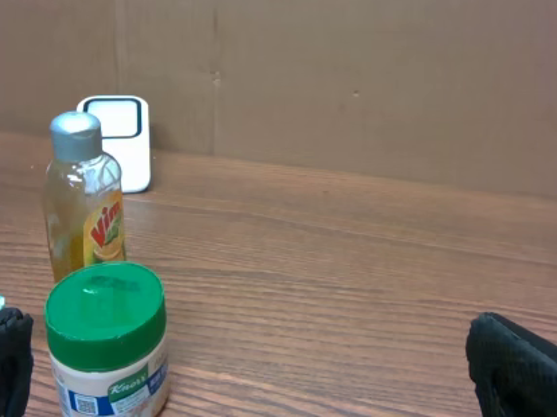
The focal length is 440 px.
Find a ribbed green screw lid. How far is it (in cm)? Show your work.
Pixel: (106, 320)
Endpoints: (46, 316), (166, 316)
Apparent span = 166 - 46 = 120 px
Real span: about 6.3 cm
Distance = focal length * real span / apparent span = 440 * 6.3 / 120 = 23.1 cm
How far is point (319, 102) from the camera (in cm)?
59.1
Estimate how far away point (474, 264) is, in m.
0.441
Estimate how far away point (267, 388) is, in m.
0.296
